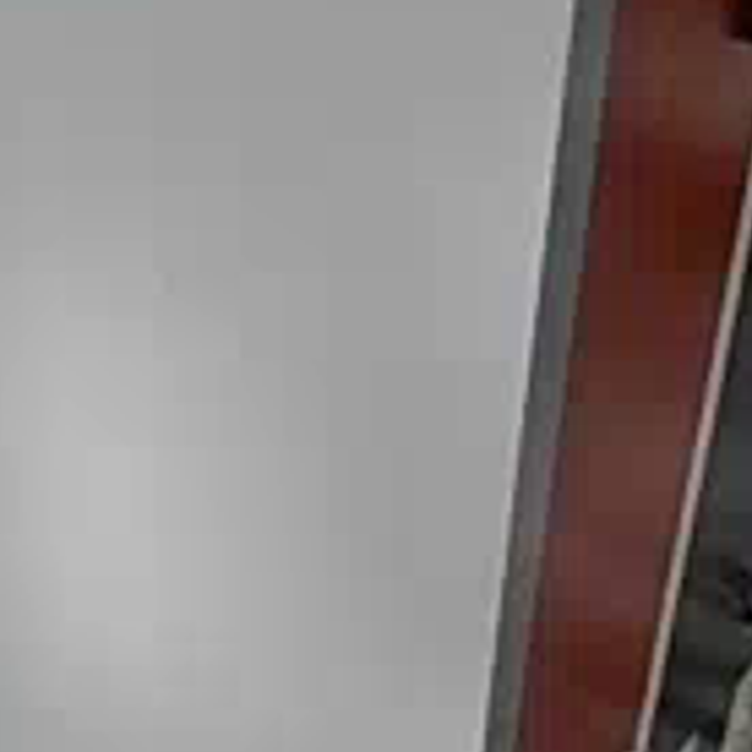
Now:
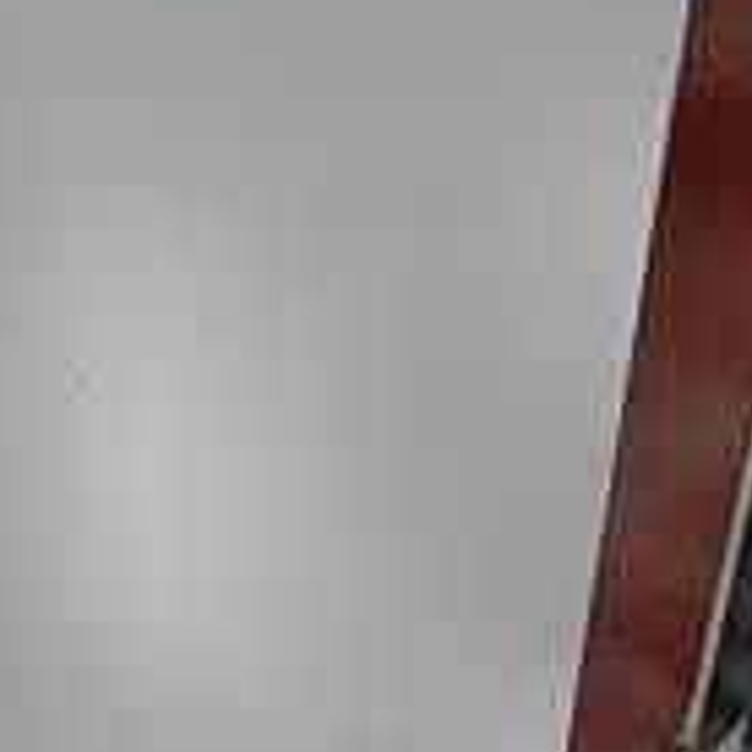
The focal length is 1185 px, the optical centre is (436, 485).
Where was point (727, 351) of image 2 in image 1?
[666, 375]
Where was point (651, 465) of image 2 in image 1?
[593, 488]
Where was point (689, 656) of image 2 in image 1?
[636, 678]
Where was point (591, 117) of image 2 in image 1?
[477, 154]
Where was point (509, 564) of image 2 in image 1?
[416, 573]
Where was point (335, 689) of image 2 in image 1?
[246, 691]
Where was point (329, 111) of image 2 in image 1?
[220, 154]
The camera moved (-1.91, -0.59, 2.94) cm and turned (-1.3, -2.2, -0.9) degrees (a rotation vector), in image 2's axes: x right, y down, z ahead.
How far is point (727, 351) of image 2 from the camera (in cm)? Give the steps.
Same point in image 1: (666, 375)
Lens distortion: small
Corrected for the turn = (666, 375) rotated by (1.3, 2.2, 0.9) degrees = (716, 351)
Shift in x = 716 - 727 = -11 px
Pixels from centre = 716 - 436 = 280 px
Depth = (focal length * move right - pixels from centre * move ahead) / shift = (1185 * (-1.91) - 280 * 2.94) / (-11) = (-2263.35 - 823.2) / (-11) = -3086.55 / (-11) = 280.6 cm
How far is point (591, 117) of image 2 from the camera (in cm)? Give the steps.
Same point in image 1: (477, 154)
Lens distortion: small
Corrected for the turn = (477, 154) rotated by (1.3, 2.2, 0.9) degrees = (529, 125)
Shift in x = 529 - 591 = -62 px
Pixels from centre = 529 - 436 = 93 px
Depth = (focal length * move right - pixels from centre * move ahead) / shift = (1185 * (-1.91) - 93 * 2.94) / (-62) = (-2263.35 - 273.42) / (-62) = -2536.77 / (-62) = 40.9 cm
